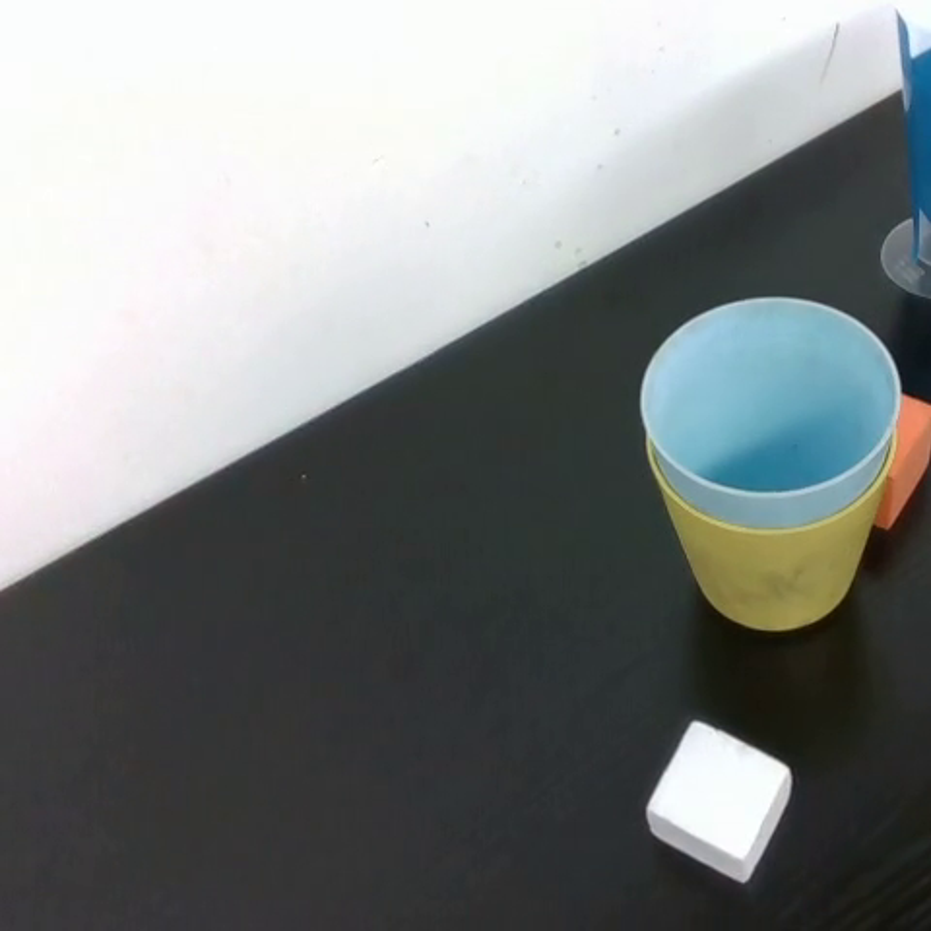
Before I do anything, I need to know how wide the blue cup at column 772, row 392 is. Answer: 3.0 in
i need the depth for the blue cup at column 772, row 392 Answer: 15.3 in
